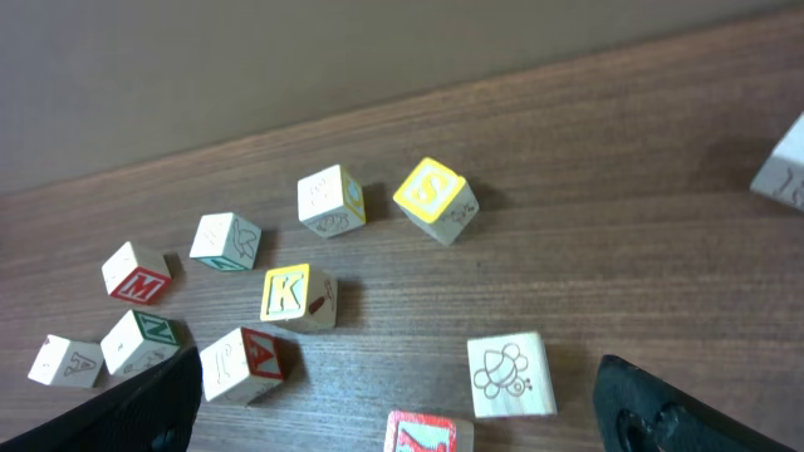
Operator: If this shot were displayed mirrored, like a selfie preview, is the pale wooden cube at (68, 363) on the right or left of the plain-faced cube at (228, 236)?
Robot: right
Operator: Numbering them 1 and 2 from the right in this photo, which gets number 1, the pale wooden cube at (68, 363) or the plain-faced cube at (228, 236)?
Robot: the plain-faced cube
